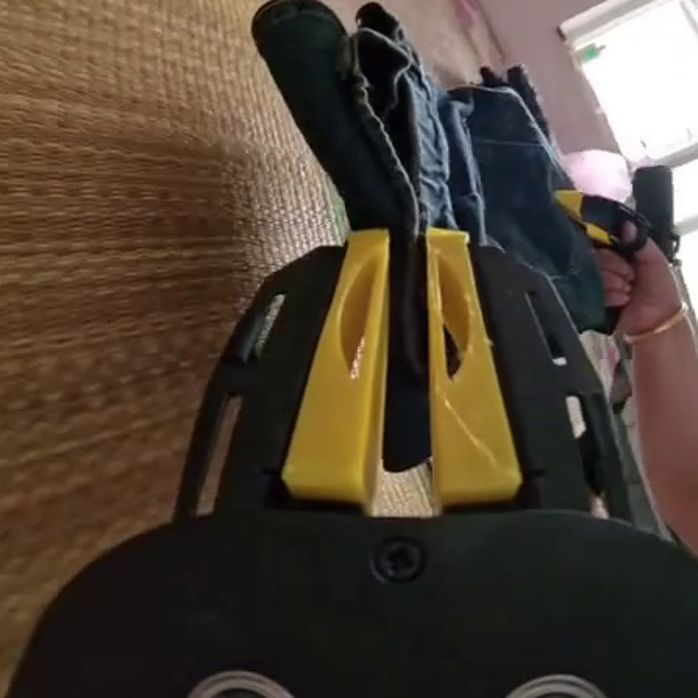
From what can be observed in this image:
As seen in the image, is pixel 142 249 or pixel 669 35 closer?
pixel 142 249

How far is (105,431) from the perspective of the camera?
17.3 cm

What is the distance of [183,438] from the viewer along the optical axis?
7.83 inches

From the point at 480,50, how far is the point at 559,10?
674mm

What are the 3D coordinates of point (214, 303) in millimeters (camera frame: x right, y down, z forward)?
(-69, -21, 224)

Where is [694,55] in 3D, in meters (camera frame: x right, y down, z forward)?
(1.442, -1.137, 1.161)

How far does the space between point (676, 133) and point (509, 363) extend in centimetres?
202.2

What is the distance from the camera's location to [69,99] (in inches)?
6.64

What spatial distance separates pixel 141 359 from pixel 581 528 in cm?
18.3

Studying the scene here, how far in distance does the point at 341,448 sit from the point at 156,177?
0.629ft

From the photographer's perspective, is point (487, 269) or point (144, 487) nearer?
point (487, 269)

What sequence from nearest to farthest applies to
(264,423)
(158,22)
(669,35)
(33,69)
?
(264,423) → (33,69) → (158,22) → (669,35)

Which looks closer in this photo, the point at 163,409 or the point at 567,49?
the point at 163,409

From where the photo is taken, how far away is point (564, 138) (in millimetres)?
1453

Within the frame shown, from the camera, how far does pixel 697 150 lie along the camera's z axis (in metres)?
1.230

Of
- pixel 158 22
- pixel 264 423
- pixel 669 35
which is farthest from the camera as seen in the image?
pixel 669 35

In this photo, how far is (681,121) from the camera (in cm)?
131.0

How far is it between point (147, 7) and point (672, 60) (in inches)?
80.43

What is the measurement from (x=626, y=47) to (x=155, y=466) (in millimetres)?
2148

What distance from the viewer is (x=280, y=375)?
86 millimetres

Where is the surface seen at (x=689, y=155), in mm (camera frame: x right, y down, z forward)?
(1332, -680, 1258)

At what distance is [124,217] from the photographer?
189mm

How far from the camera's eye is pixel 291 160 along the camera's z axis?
28.9cm
